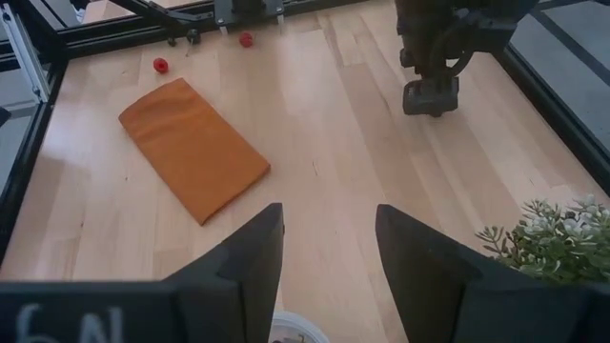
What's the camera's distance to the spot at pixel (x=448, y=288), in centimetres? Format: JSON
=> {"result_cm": 6.5}
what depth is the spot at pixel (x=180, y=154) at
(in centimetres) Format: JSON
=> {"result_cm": 42.0}
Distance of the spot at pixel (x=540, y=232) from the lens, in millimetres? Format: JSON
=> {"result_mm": 180}
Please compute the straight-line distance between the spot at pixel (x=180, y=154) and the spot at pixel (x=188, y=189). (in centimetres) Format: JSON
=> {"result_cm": 5.7}
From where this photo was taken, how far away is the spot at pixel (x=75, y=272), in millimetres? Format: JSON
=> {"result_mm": 353}
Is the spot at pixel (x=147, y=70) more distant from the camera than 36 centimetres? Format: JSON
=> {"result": true}
